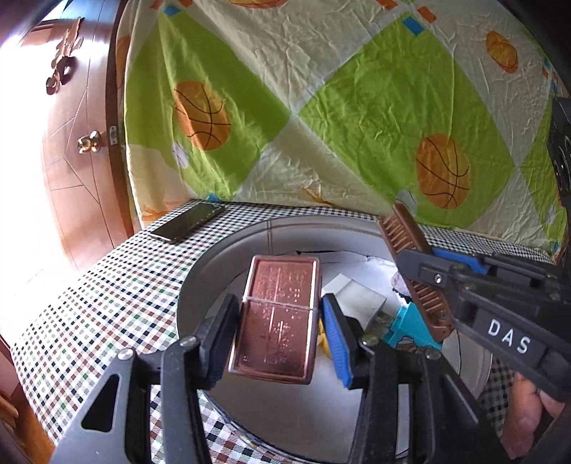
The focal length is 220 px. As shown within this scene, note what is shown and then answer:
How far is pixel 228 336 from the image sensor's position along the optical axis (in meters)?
0.095

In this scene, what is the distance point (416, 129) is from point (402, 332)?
14.72 inches

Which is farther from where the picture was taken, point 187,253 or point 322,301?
point 187,253

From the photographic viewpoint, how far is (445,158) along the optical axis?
12.50 inches

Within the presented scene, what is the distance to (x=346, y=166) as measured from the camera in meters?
0.401

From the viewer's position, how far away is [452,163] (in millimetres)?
318

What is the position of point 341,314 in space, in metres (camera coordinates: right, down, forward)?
(0.030, 0.034, 0.097)

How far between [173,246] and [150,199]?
10.58 inches

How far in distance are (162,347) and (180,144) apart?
0.425 meters

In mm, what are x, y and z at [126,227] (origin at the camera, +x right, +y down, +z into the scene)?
(-467, -50, 547)

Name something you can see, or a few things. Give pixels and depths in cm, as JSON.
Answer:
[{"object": "cyan block", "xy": [410, 328], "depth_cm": 12.5}, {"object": "round metal basin", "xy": [213, 257], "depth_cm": 21.3}, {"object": "copper-coloured rectangular tin", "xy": [276, 314], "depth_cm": 11.2}, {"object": "black phone", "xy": [188, 221], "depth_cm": 39.3}, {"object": "white block", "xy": [353, 296], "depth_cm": 16.1}]

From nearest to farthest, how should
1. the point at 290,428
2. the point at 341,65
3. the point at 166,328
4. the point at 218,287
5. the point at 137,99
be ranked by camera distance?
1. the point at 290,428
2. the point at 166,328
3. the point at 218,287
4. the point at 341,65
5. the point at 137,99

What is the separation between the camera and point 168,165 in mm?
471

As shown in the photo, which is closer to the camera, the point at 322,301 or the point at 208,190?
the point at 322,301

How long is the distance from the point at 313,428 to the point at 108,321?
238mm

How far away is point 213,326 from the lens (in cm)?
8.9

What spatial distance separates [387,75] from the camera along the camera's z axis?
268 millimetres

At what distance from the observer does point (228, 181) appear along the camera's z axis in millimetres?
439
